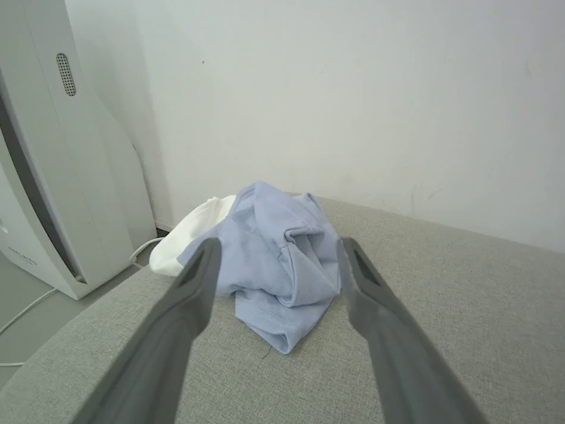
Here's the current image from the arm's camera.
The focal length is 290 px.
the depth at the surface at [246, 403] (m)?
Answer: About 0.217m from the camera.
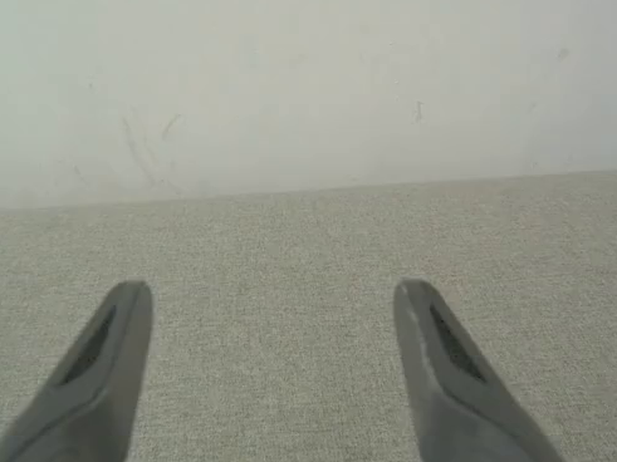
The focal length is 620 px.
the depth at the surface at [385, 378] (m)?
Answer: About 0.277m from the camera.
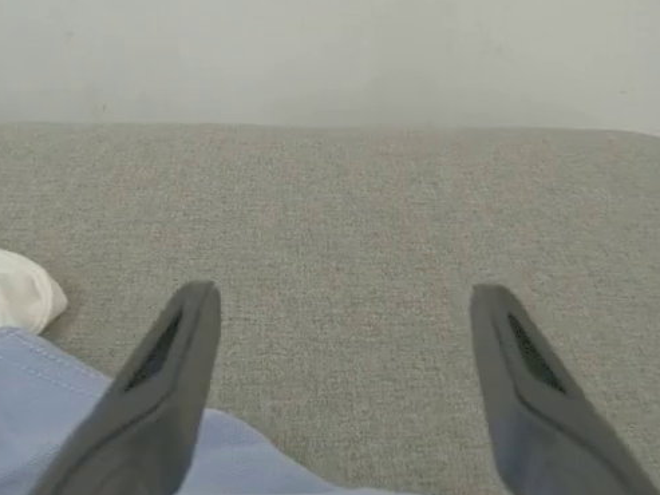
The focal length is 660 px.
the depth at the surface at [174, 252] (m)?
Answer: About 0.304m from the camera.
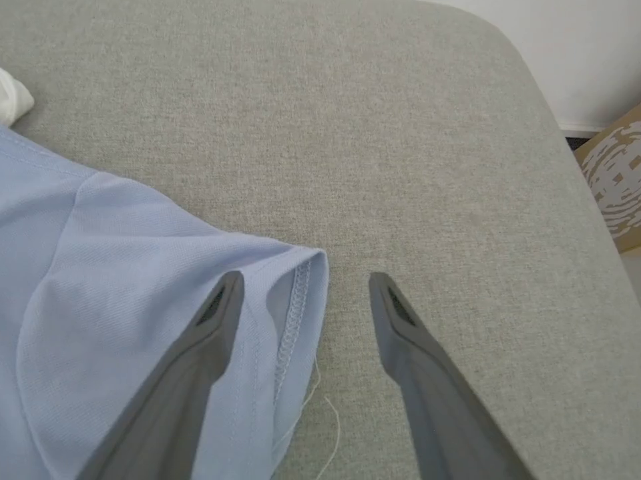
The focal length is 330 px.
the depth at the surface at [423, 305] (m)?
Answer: About 0.179m from the camera.
